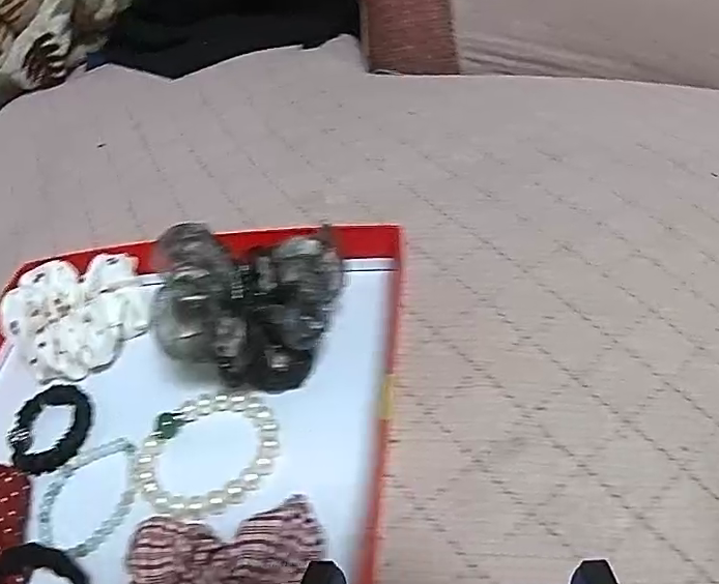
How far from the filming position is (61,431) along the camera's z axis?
310mm

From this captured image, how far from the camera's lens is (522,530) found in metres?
0.23

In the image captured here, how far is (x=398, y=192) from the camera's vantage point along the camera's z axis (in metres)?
0.43

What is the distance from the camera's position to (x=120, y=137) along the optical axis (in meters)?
0.58

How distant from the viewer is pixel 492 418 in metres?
0.28

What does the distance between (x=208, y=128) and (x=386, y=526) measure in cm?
42.3

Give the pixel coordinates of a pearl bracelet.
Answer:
[210,453]

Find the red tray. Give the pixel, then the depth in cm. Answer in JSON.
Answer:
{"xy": [386, 385], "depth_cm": 30.1}

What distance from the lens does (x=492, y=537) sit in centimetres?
23.5

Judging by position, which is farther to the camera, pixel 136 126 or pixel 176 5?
pixel 176 5

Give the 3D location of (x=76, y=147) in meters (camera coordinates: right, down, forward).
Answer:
(-0.290, -0.156, 0.597)

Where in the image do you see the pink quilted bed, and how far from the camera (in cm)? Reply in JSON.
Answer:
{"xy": [623, 302], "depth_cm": 32.4}

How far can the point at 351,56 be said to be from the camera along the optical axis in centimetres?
65.9

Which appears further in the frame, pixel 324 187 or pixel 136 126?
pixel 136 126

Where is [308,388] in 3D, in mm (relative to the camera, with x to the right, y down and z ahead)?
(-25, 46, 303)

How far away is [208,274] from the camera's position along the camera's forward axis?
0.980 ft

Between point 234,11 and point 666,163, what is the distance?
0.50m

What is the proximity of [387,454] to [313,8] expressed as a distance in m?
0.57

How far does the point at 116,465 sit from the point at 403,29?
19.82 inches

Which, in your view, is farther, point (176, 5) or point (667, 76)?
point (176, 5)
